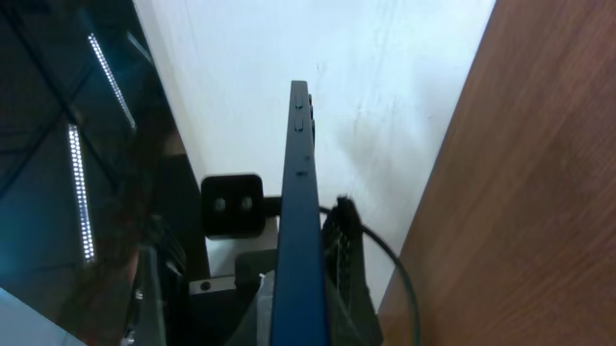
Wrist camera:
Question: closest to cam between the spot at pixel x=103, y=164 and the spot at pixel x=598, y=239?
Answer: the spot at pixel x=598, y=239

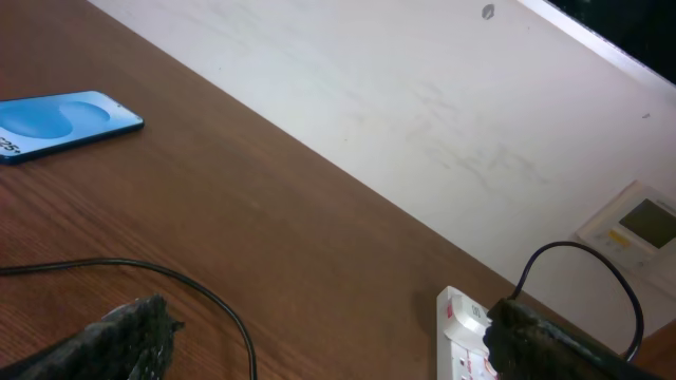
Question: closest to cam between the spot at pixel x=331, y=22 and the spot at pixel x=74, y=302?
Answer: the spot at pixel x=74, y=302

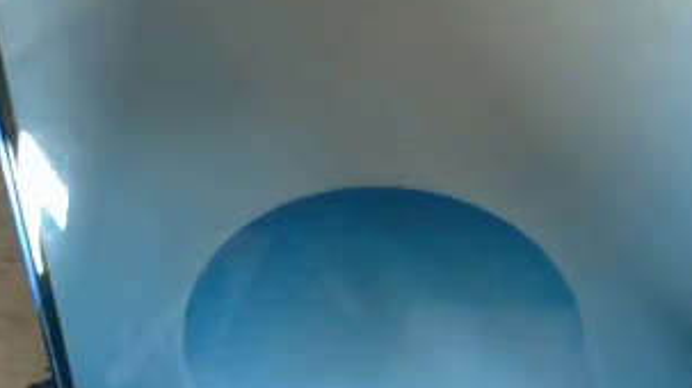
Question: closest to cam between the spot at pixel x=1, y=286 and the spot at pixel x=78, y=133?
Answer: the spot at pixel x=78, y=133

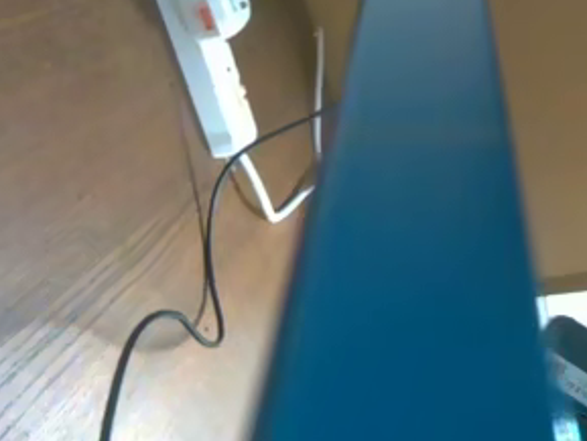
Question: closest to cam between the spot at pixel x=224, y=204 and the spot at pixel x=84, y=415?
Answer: the spot at pixel x=84, y=415

